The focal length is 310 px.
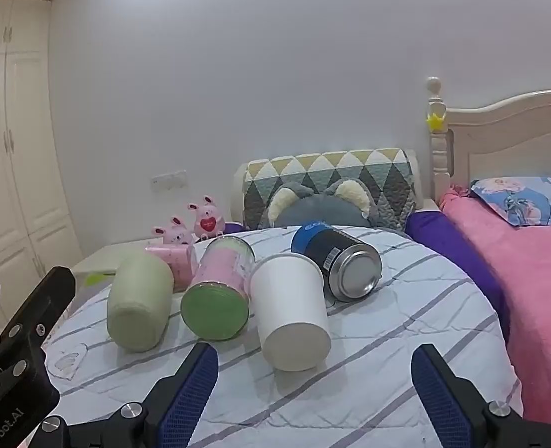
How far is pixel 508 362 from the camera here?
18.6cm

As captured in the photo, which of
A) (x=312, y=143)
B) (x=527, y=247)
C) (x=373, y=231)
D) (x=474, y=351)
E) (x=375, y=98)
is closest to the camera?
(x=474, y=351)

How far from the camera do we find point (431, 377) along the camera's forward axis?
82 millimetres

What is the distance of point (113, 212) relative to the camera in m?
1.708

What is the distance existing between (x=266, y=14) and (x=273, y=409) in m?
1.437

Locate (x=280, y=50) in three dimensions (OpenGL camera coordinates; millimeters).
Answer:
(0, 755, -1191)

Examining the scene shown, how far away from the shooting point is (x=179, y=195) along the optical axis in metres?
1.545

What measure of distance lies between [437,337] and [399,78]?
1180 mm

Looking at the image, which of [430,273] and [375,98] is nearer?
[430,273]

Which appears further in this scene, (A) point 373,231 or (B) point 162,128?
(B) point 162,128

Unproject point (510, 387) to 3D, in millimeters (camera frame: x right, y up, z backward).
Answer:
(186, -125, -166)

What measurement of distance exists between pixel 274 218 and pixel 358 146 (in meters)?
0.488

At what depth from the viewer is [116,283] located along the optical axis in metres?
0.303

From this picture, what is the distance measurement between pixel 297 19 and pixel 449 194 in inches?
38.59

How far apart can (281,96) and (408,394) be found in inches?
50.30

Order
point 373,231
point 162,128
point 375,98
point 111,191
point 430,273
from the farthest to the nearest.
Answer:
point 111,191 > point 162,128 > point 375,98 > point 373,231 > point 430,273

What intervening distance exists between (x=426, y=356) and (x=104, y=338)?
348 mm

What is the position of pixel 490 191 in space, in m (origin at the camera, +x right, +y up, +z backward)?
(0.771, 0.146, -0.927)

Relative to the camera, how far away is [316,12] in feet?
3.585

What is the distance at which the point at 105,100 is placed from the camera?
1.482m

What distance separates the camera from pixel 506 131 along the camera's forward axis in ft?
3.251

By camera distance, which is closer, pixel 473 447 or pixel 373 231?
pixel 473 447

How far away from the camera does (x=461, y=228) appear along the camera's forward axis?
0.848 m
